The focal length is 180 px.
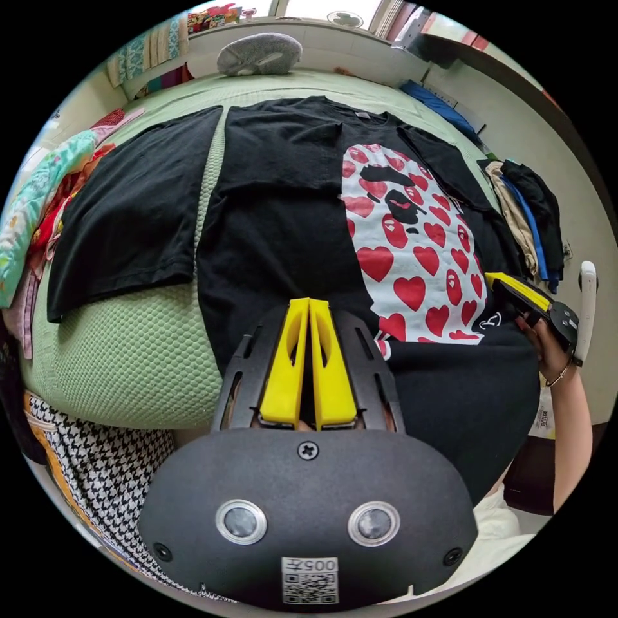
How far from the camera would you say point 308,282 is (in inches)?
7.10

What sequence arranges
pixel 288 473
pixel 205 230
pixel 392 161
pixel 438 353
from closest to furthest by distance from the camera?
pixel 288 473
pixel 438 353
pixel 205 230
pixel 392 161

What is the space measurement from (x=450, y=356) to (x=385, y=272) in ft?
0.366

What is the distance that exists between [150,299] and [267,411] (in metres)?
0.193

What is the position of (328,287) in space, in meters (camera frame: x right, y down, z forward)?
(0.016, -0.026, 0.182)

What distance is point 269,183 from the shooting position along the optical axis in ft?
0.587

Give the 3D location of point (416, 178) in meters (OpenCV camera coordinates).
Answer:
(0.187, -0.243, 0.242)

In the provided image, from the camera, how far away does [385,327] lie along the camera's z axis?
0.602 feet

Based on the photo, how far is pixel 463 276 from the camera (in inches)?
8.20

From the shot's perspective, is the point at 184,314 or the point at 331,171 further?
the point at 331,171

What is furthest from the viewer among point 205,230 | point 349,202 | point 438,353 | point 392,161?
point 392,161

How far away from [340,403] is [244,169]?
261 mm

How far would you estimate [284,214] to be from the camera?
0.606ft

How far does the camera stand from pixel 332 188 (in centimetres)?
19.8

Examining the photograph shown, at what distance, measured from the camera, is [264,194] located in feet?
0.598

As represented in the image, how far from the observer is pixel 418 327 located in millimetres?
193

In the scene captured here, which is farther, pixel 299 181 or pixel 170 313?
pixel 299 181

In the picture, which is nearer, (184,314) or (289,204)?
(184,314)

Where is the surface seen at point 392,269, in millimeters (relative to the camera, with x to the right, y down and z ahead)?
(90, -49, 191)

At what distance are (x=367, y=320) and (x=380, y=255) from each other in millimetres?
76

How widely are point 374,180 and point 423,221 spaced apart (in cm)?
9.5

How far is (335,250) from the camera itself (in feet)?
0.608

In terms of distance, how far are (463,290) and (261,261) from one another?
27.4 cm
